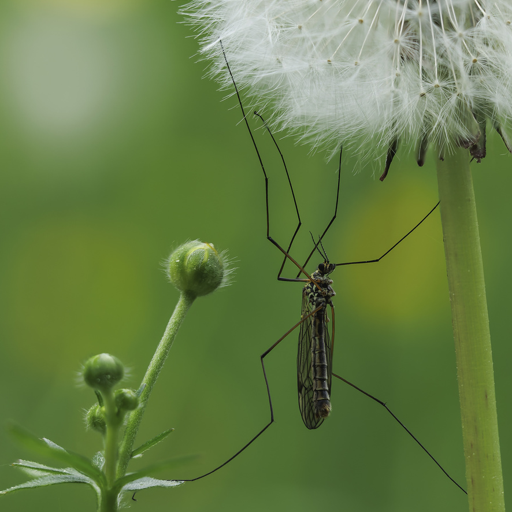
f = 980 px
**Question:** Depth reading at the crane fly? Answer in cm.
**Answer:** 8.2

